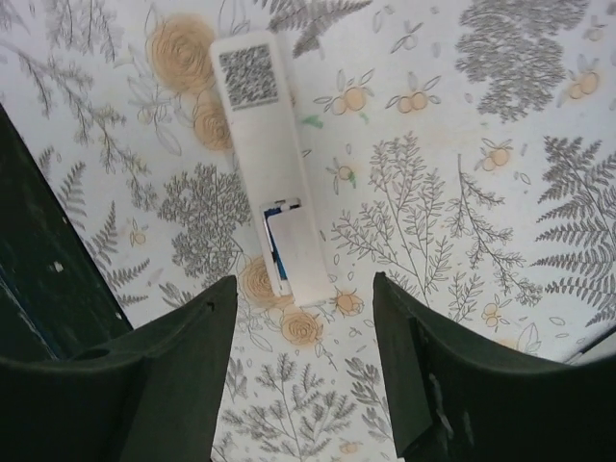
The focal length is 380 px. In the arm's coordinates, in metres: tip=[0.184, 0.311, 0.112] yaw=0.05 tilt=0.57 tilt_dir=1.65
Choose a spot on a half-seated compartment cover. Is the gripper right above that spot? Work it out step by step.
Half-seated compartment cover: pixel (300, 245)
Going straight down, the gripper lands at: (309, 230)
Offset right in the image ≈ -0.004 m
Offset up in the image ≈ -0.010 m
Image right, in the arm's axes = (cos(yaw), sin(yaw)) = (cos(0.05), sin(0.05)) = (0.999, 0.050)
Image up, in the arm's axes = (-sin(yaw), cos(yaw)) = (-0.050, 0.999)
Move = offset right × image right + offset up × image up = -0.004 × (0.999, 0.050) + (-0.010) × (-0.050, 0.999) = (-0.003, -0.010) m
New position = tip + move = (0.184, 0.311) + (-0.003, -0.010) = (0.181, 0.301) m
Distance to move = √((-0.003)² + (-0.010)²) = 0.010 m
Lined up (within 0.02 m)? 0.010 < 0.02, so yes
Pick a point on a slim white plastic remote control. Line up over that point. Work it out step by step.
Slim white plastic remote control: pixel (274, 164)
Going straight down, the gripper lands at: (309, 230)
Offset right in the image ≈ -0.018 m
Offset up in the image ≈ 0.038 m
Image right, in the arm's axes = (cos(yaw), sin(yaw)) = (cos(0.05), sin(0.05)) = (0.999, 0.050)
Image up, in the arm's axes = (-sin(yaw), cos(yaw)) = (-0.050, 0.999)
Move = offset right × image right + offset up × image up = -0.018 × (0.999, 0.050) + 0.038 × (-0.050, 0.999) = (-0.020, 0.037) m
New position = tip + move = (0.184, 0.311) + (-0.020, 0.037) = (0.164, 0.348) m
Distance to move = √((-0.020)² + 0.037²) = 0.042 m
Lined up to begin with (within 0.02 m)? 0.042 ≥ 0.02, so no
